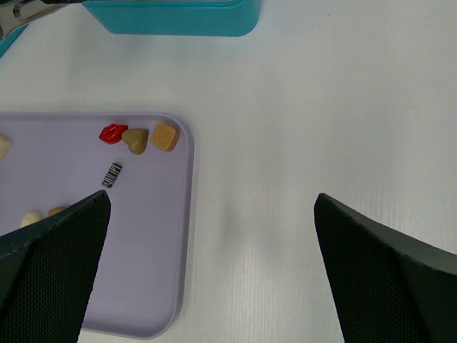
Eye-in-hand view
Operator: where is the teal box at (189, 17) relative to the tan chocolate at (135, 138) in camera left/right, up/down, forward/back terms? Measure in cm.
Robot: 5.8 centimetres right, 11.7 centimetres up and 1.8 centimetres back
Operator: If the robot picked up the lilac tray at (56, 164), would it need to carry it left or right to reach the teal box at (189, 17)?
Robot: right
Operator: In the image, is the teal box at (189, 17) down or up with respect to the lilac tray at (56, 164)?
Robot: up
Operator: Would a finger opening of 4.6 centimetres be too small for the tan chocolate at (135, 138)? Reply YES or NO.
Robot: NO
